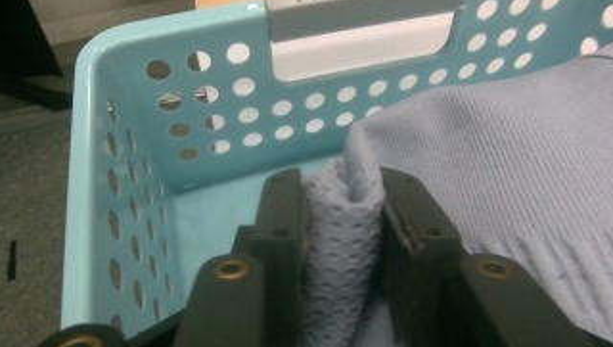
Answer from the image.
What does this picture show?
A dark robot gripper is pinching a pale bluish-grey cloth in a light blue plastic basket with holes in its sides.

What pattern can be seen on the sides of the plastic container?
Rows of round holes

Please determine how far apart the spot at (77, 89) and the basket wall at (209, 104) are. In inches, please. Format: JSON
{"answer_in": 2.1}

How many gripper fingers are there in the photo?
There are two gripper fingers.

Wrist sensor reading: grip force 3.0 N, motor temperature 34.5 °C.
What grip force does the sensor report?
3.0 N

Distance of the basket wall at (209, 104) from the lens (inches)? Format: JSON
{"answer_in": 6.8}

